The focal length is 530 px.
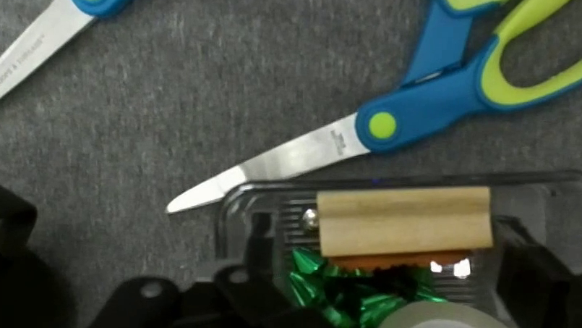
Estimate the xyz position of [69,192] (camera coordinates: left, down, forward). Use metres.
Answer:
(0.093, 0.012, 0.222)

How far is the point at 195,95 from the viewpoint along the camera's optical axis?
21.4cm

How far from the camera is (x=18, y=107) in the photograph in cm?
22.0

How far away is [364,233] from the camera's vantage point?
0.533 feet

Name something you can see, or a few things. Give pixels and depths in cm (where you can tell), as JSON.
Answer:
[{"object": "clear plastic container", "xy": [559, 177]}, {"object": "green foil bow", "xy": [364, 303], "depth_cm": 19.2}, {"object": "tan wooden block", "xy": [405, 221], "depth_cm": 16.1}]

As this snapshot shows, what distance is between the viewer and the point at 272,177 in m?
0.211

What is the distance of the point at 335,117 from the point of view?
210 mm

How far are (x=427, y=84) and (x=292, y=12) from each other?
0.059 metres

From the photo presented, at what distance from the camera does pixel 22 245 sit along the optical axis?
197 mm

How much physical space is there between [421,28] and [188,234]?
0.124 meters

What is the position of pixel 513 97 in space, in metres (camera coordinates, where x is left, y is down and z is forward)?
(-0.080, -0.024, 0.193)

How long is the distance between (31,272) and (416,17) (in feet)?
0.588

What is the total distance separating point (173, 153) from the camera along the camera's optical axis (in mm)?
217

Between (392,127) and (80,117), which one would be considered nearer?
(392,127)

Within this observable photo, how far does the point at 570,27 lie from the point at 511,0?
0.025 meters

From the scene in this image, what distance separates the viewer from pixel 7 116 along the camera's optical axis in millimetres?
221
